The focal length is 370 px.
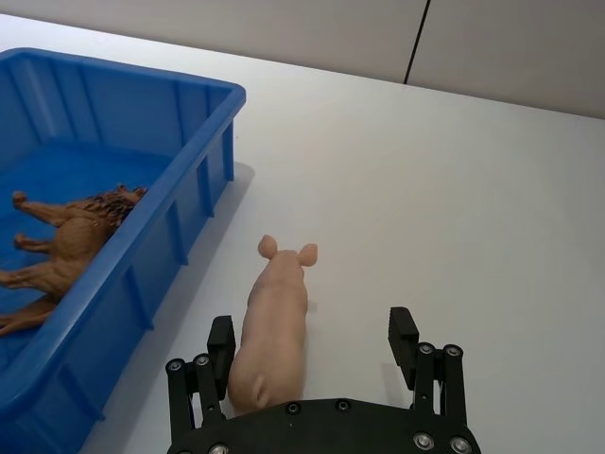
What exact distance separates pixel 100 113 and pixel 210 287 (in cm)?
18.1

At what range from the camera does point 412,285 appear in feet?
0.80

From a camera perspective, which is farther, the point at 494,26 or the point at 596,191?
the point at 494,26

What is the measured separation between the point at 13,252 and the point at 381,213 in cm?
25.0

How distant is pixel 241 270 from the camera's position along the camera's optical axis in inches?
9.30

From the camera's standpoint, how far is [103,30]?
21.22 inches

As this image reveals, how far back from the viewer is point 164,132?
0.30m

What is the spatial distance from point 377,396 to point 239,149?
23.9cm

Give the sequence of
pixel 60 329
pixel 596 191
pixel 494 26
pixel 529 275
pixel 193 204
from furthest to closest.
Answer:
1. pixel 494 26
2. pixel 596 191
3. pixel 529 275
4. pixel 193 204
5. pixel 60 329

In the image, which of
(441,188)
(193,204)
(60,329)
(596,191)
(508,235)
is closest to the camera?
(60,329)

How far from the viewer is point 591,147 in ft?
1.41

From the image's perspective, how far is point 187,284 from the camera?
0.22m

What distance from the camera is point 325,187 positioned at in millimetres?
312

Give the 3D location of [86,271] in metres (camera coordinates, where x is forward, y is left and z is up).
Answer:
(0.136, 0.079, -0.016)

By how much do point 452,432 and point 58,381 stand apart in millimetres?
129

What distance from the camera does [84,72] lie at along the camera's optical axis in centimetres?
27.6

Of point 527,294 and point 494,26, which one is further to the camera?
point 494,26

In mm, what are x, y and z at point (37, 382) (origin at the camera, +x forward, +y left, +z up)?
(107, 77, -45)

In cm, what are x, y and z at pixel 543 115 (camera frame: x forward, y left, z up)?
(48.1, -31.6, 14.6)

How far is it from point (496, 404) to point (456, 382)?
2.86 inches

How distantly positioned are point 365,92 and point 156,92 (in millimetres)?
281

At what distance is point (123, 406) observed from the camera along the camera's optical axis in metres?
0.17

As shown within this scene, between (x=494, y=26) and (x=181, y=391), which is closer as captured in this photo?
(x=181, y=391)
